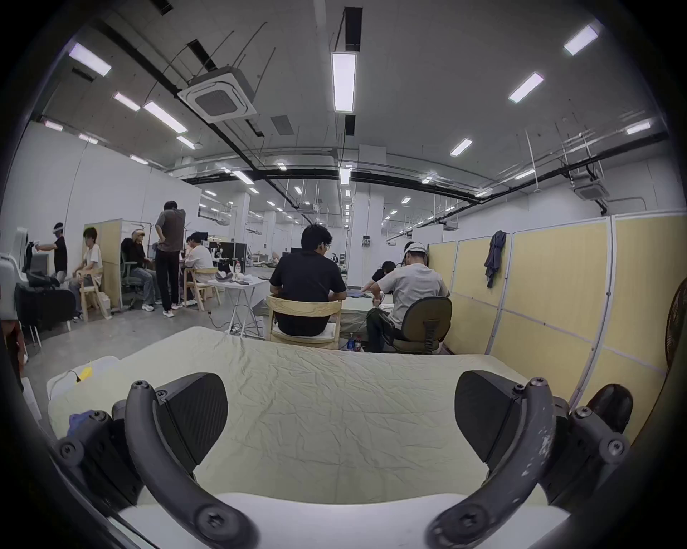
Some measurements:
Input: what depth is the spot at column 293, row 105 at
1. 2.46 m
2. 4.22 m
Output: 2.
Input: Find the depth of the spot at column 348, row 348.
1. 2.12 m
2. 1.02 m
3. 4.44 m
Output: 1.
Input: Which one is deeper in the image, the spot at column 466, row 147 or the spot at column 292, row 394?
1. the spot at column 292, row 394
2. the spot at column 466, row 147
Output: 2.
Input: Report the point-to-point distance between the spot at column 430, row 137 and the spot at column 225, row 243.
1. 12.67 m
2. 7.55 m
Output: 2.
Input: How far back from the lens is the spot at column 449, row 150?
1. 21.23 m
2. 2.94 m
3. 10.98 m
4. 5.68 m
Output: 4.
